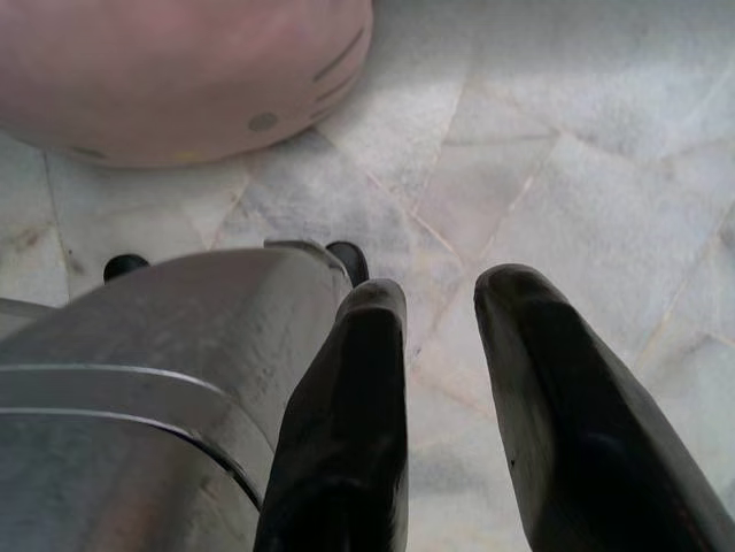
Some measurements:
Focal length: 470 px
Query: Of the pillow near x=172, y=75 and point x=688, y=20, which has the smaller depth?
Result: the pillow near x=172, y=75
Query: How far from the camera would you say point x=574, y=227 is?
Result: about 61.9 cm
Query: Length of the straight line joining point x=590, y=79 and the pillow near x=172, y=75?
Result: about 51.2 cm
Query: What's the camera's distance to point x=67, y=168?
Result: about 61.2 cm
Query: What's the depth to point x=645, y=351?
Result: about 63.9 cm
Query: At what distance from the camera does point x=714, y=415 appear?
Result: about 65.4 cm
